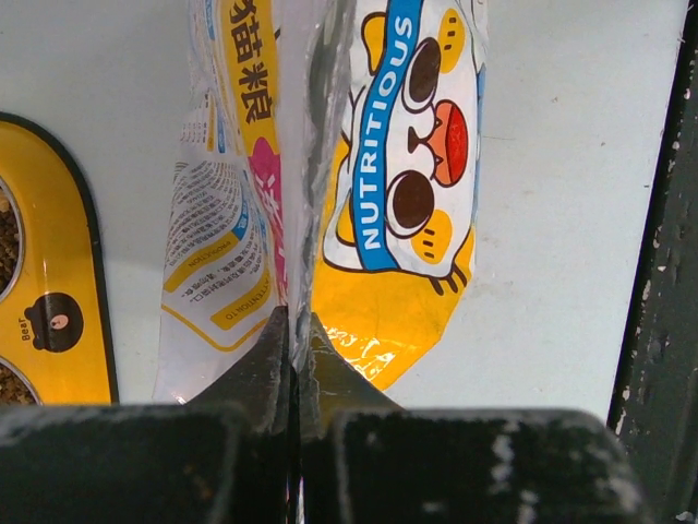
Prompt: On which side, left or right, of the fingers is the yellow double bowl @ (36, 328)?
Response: left

